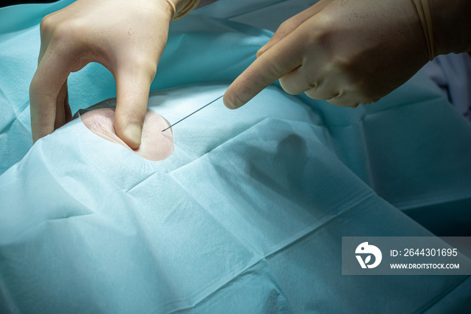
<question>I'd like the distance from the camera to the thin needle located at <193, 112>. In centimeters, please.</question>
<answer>About 42.4 cm</answer>
